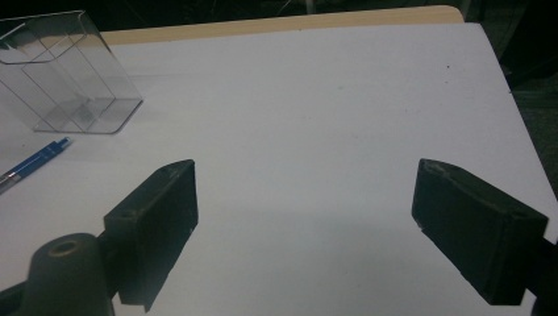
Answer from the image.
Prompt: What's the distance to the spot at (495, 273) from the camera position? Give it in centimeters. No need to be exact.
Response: Estimated at 7cm.

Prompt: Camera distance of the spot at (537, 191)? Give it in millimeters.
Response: It's roughly 174mm from the lens.

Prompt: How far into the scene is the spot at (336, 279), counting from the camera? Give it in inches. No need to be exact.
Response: 6in, roughly.

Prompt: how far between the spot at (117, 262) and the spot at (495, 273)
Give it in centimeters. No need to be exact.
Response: I get 9cm.

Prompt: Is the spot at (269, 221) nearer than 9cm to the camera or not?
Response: Nope

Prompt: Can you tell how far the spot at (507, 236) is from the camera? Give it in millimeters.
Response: Depth: 65mm.

